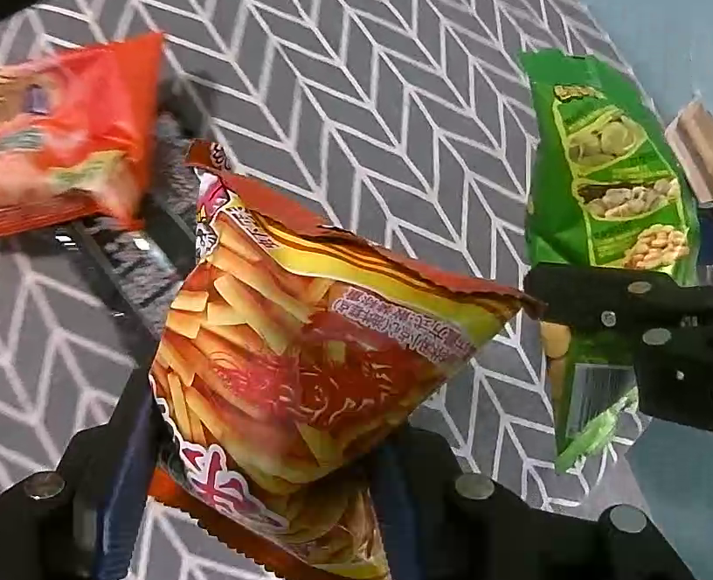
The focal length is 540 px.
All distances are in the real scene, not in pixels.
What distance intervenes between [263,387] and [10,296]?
0.172 meters

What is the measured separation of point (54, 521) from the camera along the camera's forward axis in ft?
0.215

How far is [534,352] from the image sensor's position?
273 millimetres

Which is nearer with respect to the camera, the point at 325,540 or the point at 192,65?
the point at 325,540

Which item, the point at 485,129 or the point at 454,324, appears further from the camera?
the point at 485,129

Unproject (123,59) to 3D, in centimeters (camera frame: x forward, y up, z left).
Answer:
(18.6, 9.2, 9.1)

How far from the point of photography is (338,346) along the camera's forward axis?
0.088 meters

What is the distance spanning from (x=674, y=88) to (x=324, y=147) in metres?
0.285

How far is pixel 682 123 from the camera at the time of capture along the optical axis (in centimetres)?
32.5

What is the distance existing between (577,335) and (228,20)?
224 mm

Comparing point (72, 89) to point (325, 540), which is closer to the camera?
point (325, 540)

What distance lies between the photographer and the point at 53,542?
0.209 feet

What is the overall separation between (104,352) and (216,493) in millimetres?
143

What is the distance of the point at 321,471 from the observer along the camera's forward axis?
0.288ft

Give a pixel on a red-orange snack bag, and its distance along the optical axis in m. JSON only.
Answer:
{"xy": [6, 146], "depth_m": 0.167}

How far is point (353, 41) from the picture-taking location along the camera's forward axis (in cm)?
27.1

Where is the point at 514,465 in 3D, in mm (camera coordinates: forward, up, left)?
(259, -90, -84)

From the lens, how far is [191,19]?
243 mm

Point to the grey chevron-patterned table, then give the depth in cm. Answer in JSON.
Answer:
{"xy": [347, 24], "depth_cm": 27.2}
